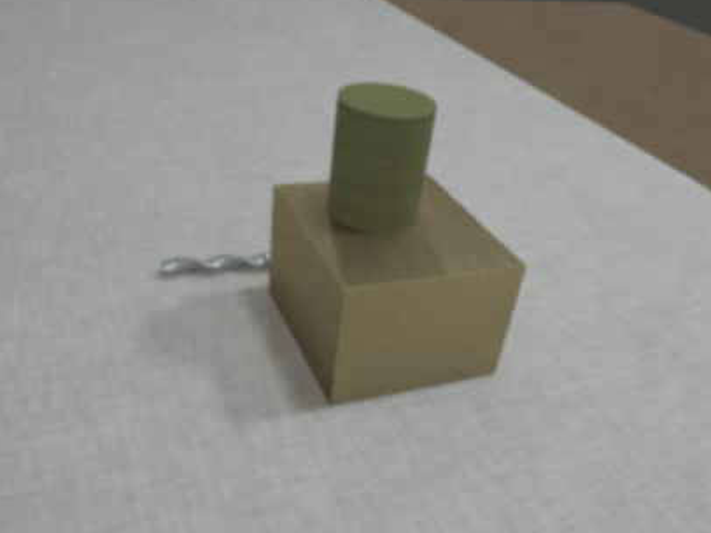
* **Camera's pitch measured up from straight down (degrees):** 59°
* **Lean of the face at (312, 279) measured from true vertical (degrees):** 0°
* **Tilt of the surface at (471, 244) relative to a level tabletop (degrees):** 0°
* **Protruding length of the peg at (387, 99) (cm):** 4 centimetres
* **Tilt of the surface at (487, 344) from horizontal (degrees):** 90°
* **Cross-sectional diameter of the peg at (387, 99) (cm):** 4 centimetres
